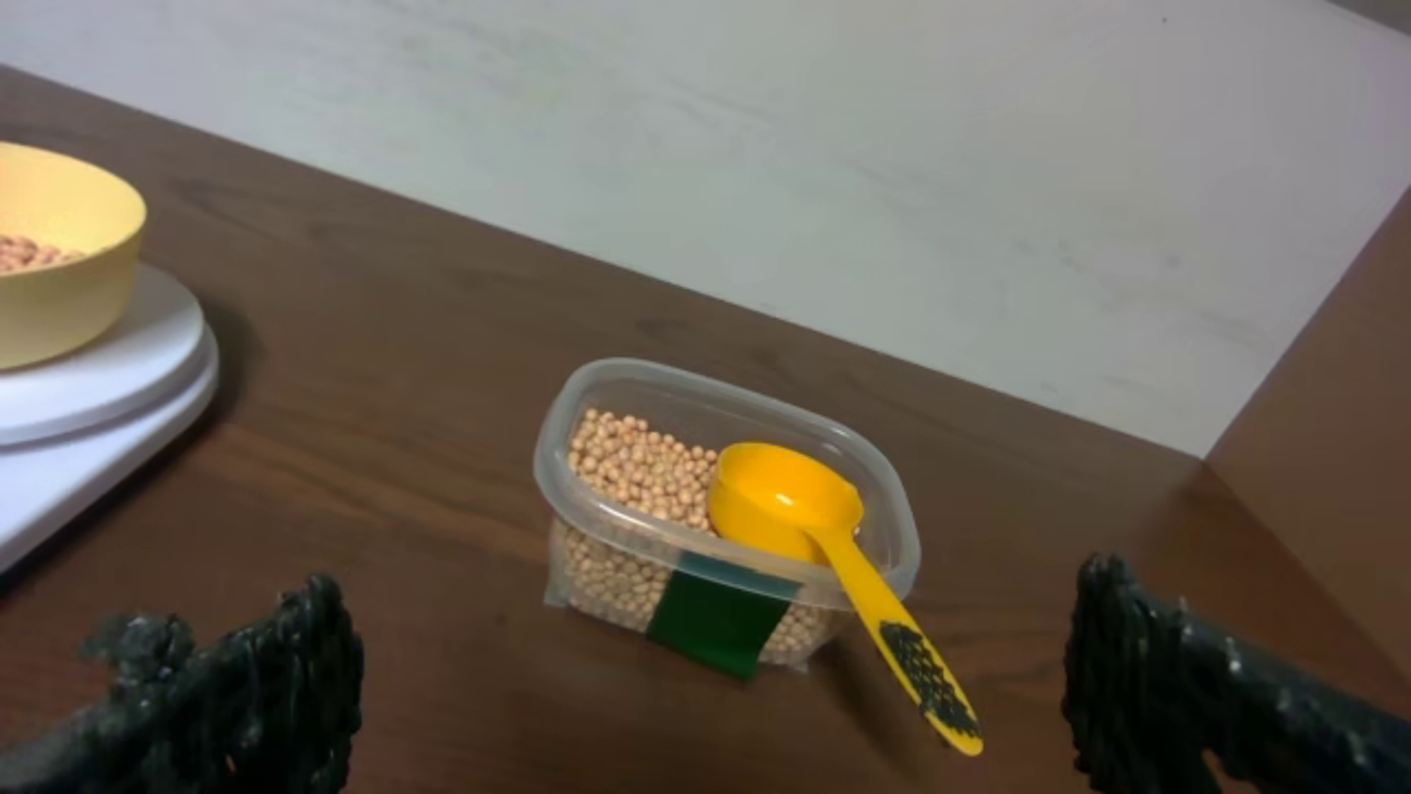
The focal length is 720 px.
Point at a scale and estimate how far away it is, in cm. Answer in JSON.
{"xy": [100, 404], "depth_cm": 26.1}
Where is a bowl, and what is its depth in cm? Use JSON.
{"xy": [71, 208], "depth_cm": 30.0}
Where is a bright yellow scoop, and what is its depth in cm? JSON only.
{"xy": [785, 508], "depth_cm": 29.4}
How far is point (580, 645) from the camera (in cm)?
28.4
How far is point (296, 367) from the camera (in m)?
0.37
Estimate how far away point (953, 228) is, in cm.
58.6
